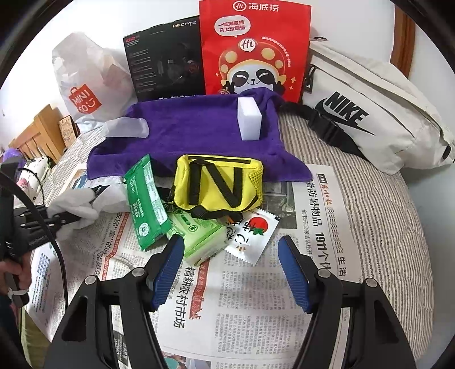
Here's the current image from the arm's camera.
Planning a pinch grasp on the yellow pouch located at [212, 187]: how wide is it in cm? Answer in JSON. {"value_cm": 9.8}
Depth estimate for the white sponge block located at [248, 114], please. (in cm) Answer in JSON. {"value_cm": 25.7}
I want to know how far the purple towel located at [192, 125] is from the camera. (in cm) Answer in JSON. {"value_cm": 33.4}
